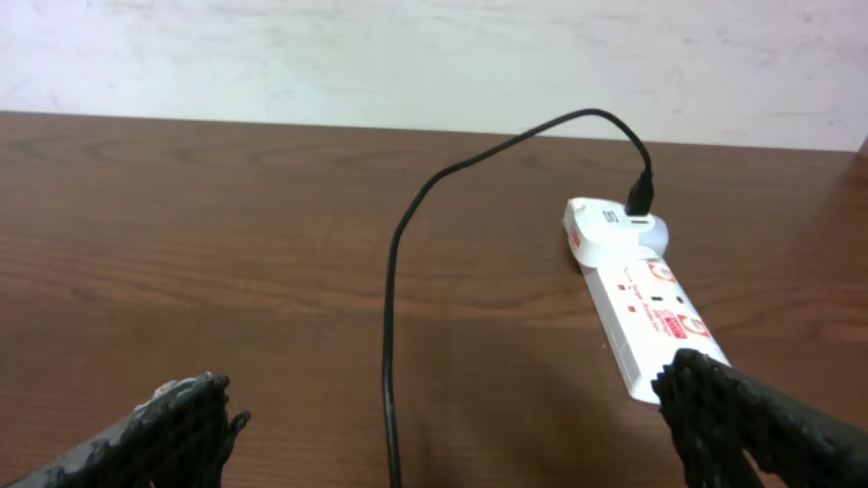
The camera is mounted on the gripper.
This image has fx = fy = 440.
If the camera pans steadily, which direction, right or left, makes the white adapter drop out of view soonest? left
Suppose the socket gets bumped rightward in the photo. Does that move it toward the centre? no
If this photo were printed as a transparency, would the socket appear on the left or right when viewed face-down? left
